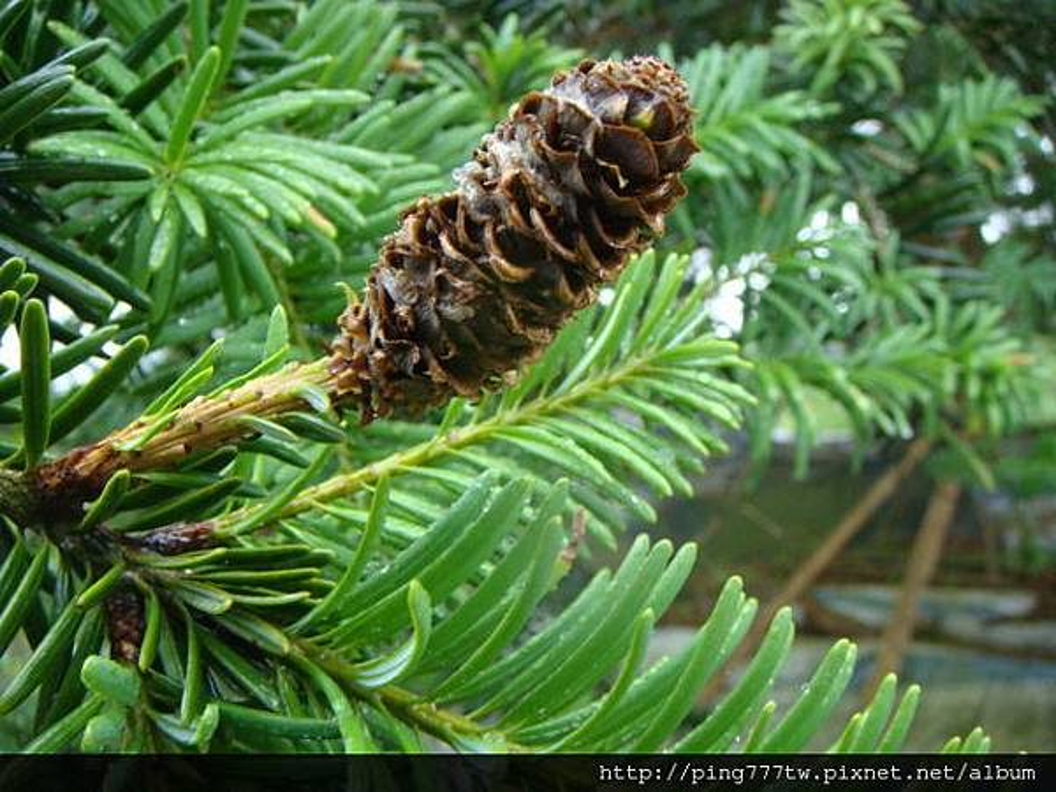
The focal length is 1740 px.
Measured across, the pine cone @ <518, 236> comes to 0.027 meters.
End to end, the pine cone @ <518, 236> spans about 0.065 meters.
